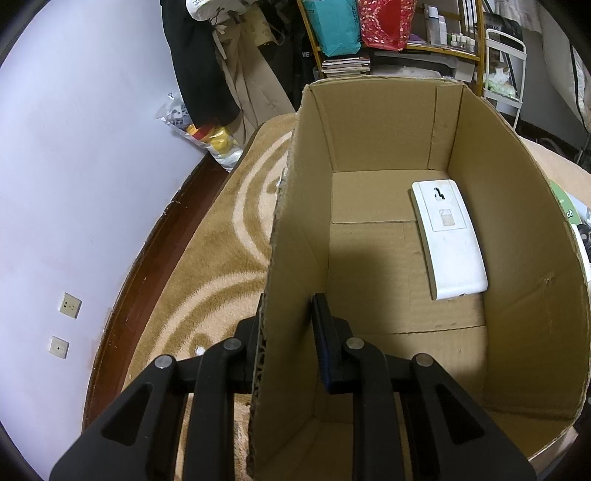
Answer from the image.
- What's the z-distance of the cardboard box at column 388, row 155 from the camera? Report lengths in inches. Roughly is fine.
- Its depth is about 8in.
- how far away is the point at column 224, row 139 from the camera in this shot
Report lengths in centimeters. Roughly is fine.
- 86cm or so.
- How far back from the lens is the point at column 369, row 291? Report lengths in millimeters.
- 165mm.
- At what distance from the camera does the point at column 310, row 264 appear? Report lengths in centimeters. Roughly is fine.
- That's 13cm.
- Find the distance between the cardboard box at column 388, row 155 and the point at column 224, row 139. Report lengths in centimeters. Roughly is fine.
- ~84cm
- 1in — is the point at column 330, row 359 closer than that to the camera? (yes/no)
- No.
